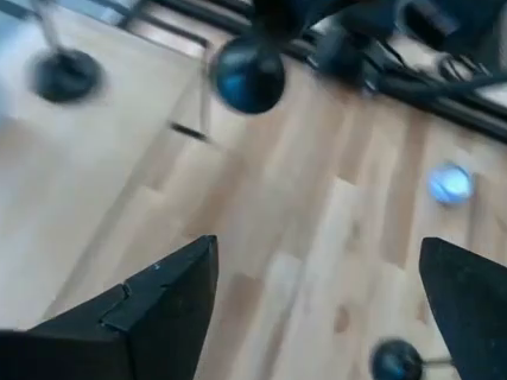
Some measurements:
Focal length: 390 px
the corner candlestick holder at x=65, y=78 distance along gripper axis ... 30.6 cm
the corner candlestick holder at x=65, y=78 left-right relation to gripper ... left
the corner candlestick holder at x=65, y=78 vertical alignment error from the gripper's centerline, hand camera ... 3.4 cm up
